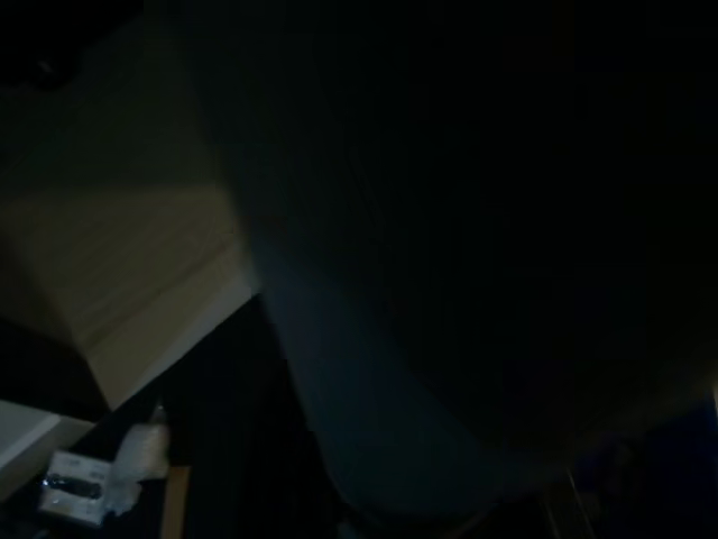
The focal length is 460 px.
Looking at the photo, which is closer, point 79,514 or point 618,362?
point 618,362

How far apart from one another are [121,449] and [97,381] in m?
0.186

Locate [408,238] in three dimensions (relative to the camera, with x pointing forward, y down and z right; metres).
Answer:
(0.080, -0.005, 0.009)

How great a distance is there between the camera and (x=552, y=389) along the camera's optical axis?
3.06 inches

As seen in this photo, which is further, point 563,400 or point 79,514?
point 79,514

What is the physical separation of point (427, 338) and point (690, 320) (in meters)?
0.049

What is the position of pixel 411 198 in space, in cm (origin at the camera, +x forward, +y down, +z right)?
(8.0, -1.3, 0.9)

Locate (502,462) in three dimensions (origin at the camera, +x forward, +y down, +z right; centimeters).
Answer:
(7.1, 3.0, 2.2)

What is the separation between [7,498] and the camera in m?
0.793

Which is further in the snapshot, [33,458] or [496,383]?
[33,458]

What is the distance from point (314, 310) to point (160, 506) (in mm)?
834

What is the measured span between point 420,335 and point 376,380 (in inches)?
0.44

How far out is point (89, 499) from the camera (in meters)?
0.761

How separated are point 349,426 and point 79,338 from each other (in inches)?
40.81

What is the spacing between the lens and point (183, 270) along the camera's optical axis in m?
0.961

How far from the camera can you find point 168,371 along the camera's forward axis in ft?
2.813

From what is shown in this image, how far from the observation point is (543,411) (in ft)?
0.251

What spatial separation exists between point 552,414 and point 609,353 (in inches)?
0.63

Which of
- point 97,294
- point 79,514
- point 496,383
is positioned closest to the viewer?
point 496,383

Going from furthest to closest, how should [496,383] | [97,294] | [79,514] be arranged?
[97,294], [79,514], [496,383]

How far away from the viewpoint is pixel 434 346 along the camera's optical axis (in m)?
0.075

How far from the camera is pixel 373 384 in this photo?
0.069 metres

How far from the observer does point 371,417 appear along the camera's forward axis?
0.068 metres
